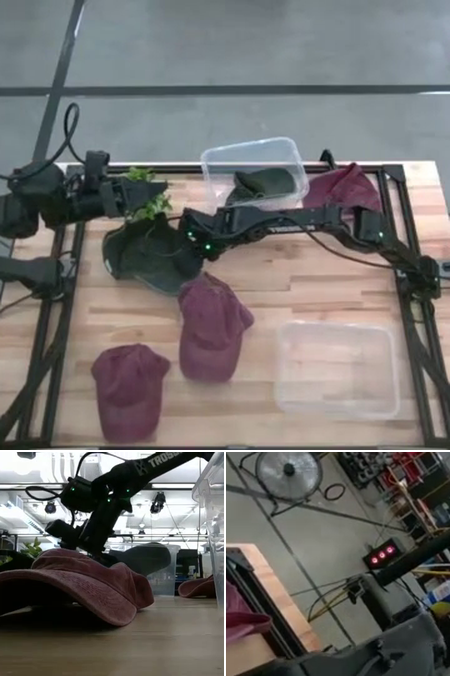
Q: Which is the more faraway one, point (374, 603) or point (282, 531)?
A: I think point (282, 531).
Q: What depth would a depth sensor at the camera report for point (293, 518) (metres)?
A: Depth: 3.56 m.
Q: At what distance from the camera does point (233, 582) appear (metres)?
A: The camera is 0.78 m from point (233, 582).
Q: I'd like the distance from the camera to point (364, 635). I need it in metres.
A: About 3.23 m from the camera.
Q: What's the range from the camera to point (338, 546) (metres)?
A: Looks like 4.05 m.
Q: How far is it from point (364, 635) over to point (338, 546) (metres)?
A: My estimate is 1.19 m.
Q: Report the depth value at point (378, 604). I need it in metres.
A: Estimated at 1.02 m.
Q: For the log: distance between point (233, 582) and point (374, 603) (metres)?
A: ~0.41 m
